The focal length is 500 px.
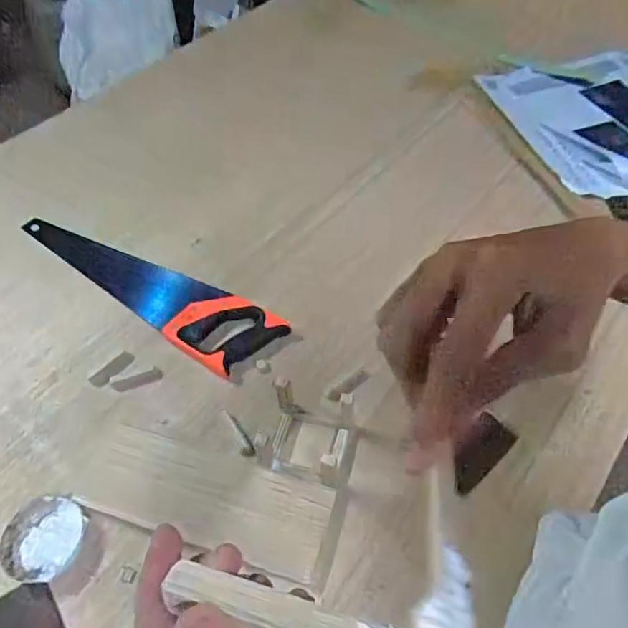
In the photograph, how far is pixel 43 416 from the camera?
2.131 ft

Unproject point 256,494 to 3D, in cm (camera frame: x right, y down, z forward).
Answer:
(-6.5, 20.4, 56.7)

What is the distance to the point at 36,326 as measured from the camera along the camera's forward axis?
747mm

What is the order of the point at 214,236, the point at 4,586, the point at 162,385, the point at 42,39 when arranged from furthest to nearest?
the point at 42,39, the point at 214,236, the point at 162,385, the point at 4,586

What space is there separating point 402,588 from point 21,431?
0.496 metres

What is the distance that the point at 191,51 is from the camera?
1.377 meters

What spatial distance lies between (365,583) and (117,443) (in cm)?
33.4

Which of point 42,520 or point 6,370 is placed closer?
point 42,520

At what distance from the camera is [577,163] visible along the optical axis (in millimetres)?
893

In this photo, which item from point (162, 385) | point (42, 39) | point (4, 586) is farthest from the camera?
point (42, 39)

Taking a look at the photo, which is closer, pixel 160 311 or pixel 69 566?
pixel 69 566

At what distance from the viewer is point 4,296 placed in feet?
2.589

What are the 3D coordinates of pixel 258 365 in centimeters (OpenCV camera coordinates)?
(-7.5, 7.0, 67.8)

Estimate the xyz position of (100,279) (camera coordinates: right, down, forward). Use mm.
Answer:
(-337, -55, 789)

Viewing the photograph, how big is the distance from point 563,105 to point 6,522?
1.165 m

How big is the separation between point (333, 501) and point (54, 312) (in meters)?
0.508

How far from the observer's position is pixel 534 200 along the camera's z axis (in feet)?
2.829

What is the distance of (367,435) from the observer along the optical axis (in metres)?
0.610

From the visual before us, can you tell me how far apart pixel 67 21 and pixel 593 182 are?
1933mm

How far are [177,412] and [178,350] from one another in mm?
92

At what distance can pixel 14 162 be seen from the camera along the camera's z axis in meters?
0.880

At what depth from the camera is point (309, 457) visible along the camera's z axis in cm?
59.4

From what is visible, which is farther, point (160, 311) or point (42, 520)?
point (160, 311)
